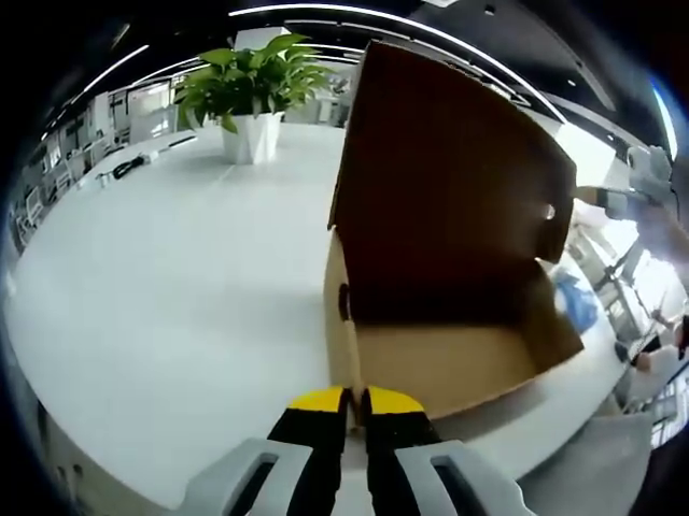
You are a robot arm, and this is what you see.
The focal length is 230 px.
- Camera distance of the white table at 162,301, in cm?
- 19.4 centimeters
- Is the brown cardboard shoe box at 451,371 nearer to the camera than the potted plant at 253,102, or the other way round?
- the brown cardboard shoe box
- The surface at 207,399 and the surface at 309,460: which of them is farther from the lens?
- the surface at 207,399
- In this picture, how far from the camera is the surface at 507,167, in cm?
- 18.3 centimeters
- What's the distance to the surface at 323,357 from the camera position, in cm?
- 20.7 centimeters
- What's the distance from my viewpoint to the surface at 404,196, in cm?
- 18.7 centimeters
